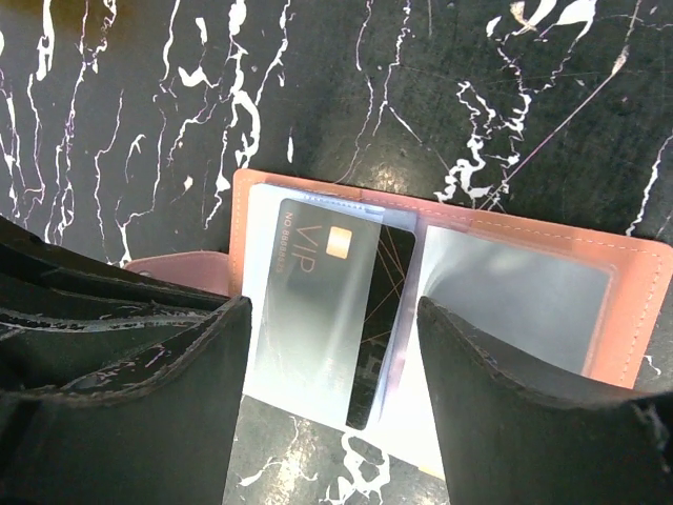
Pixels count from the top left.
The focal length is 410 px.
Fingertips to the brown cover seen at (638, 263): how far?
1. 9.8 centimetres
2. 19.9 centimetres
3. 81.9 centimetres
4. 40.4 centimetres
1
